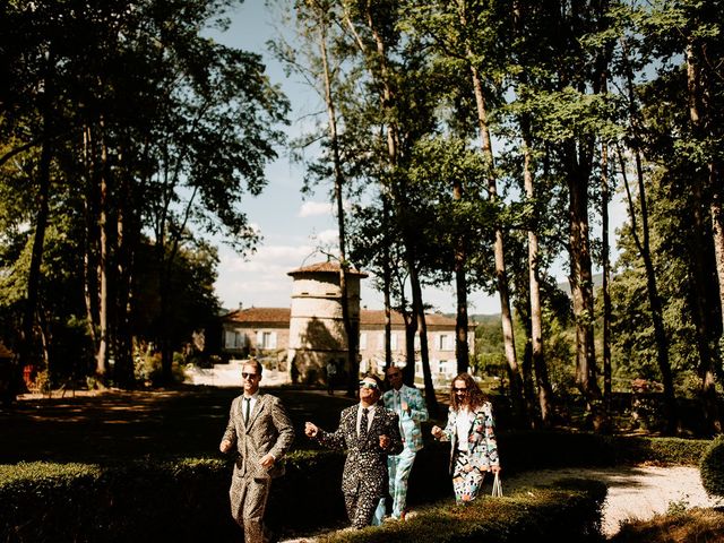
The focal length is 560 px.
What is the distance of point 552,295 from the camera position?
71.8 feet

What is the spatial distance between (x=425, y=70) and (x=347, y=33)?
5.37 m

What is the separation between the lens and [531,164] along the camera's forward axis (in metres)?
15.1

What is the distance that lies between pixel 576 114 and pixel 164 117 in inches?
586

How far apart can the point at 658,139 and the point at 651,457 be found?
8050mm

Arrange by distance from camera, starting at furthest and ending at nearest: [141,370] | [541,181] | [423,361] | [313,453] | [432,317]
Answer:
[432,317] → [141,370] → [423,361] → [541,181] → [313,453]

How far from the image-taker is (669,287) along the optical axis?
26375 millimetres

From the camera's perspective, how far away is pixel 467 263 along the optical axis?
1730 centimetres

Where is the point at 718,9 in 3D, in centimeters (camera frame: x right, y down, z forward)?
(751, -551, 1184)

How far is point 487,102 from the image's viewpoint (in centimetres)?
1761

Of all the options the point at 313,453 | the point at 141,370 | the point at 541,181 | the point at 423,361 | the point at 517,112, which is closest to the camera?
the point at 313,453

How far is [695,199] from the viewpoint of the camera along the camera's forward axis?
15383mm

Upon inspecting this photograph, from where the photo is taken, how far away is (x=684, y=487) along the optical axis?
11633 millimetres

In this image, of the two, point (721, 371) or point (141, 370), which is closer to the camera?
point (721, 371)

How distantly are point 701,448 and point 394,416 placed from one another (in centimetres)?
1217

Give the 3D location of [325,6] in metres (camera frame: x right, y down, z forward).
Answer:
(-1.51, -10.90, 23.12)

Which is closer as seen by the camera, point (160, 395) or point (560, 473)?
point (560, 473)

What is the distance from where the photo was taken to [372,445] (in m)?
5.47

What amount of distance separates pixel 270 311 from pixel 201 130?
145 feet

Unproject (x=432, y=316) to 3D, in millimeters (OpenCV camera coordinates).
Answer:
(8676, 5483, 69062)

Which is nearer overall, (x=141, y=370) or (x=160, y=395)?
(x=160, y=395)

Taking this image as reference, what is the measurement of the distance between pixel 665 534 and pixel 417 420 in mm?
3021

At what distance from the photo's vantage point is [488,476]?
451 inches
